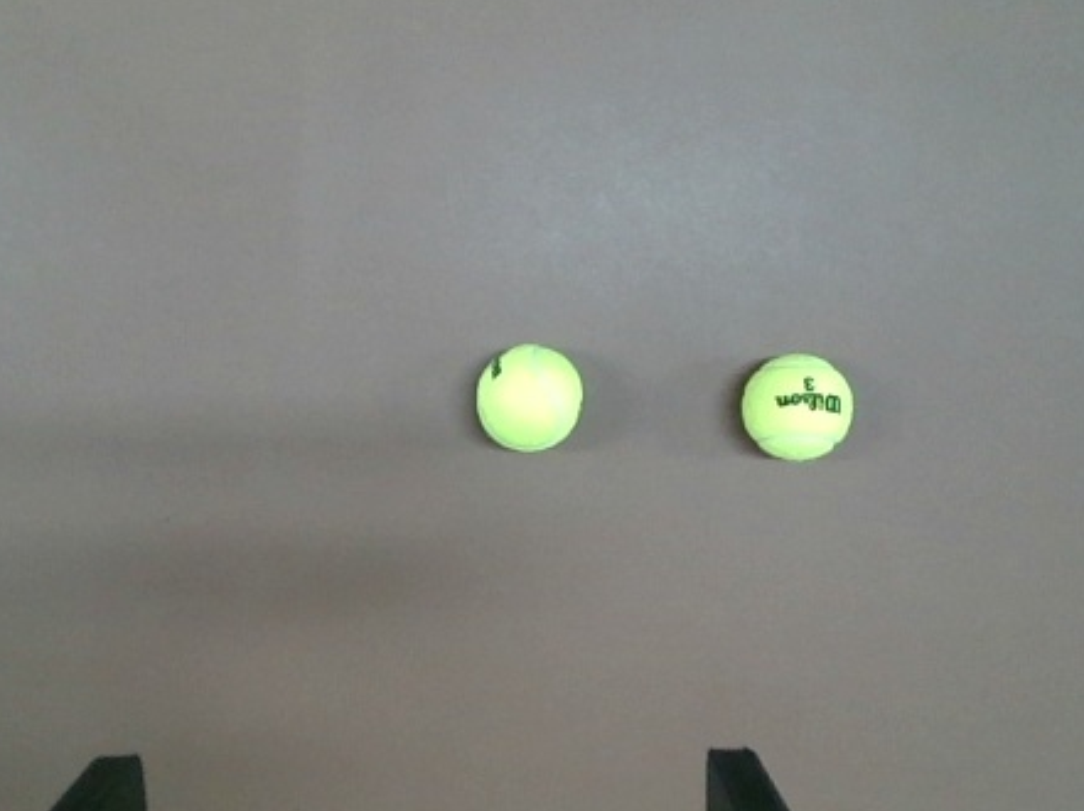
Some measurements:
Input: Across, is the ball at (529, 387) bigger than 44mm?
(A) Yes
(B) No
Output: (A)
